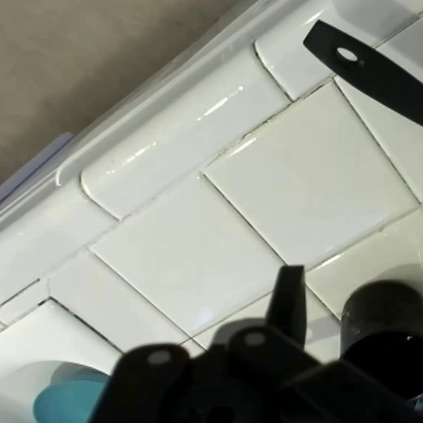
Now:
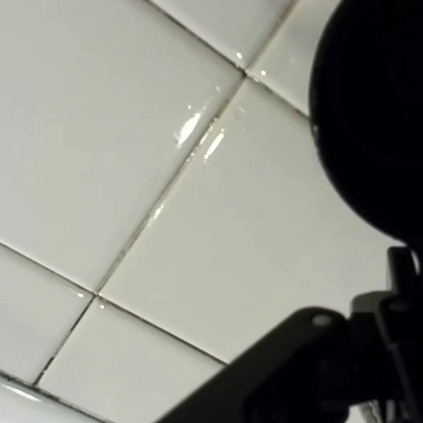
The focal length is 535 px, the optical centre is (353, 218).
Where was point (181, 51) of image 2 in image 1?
[273, 262]
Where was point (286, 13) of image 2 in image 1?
[323, 260]
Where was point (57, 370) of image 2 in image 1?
hidden
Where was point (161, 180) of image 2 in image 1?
[243, 302]
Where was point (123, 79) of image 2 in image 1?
[244, 265]
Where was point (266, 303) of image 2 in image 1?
hidden
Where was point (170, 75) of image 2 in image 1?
[265, 268]
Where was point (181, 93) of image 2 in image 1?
[266, 275]
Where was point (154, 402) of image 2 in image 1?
hidden
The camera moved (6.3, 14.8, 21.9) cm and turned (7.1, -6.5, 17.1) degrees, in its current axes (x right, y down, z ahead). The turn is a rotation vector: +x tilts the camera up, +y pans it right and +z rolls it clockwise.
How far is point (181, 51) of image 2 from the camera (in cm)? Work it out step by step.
In image 1: (273, 262)
Lens distortion: small
With the camera's turn undone = (273, 262) rotated by (-7.1, 6.5, -17.1) degrees = (359, 341)
Parallax in y = 341 − 51 = 290 px
Pixels from centre = 341 − 218 = 123 px
Depth = (focal length × move down − pixels from centre × move ahead) ÷ parallax = (535 × 14.8 − 123 × 21.9) ÷ 290 = (7918 − 2693.7) ÷ 290 = 5224.3 ÷ 290 = 18.0 cm
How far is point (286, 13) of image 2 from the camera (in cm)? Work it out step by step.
In image 1: (323, 260)
Lens distortion: small
With the camera's turn undone = (323, 260) rotated by (-7.1, 6.5, -17.1) degrees = (407, 325)
Parallax in y = 325 − 13 = 312 px
Pixels from centre = 325 − 218 = 107 px
Depth = (focal length × move down − pixels from centre × move ahead) ÷ parallax = (535 × 14.8 − 107 × 21.9) ÷ 312 = (7918 − 2343.3) ÷ 312 = 5574.7 ÷ 312 = 17.9 cm
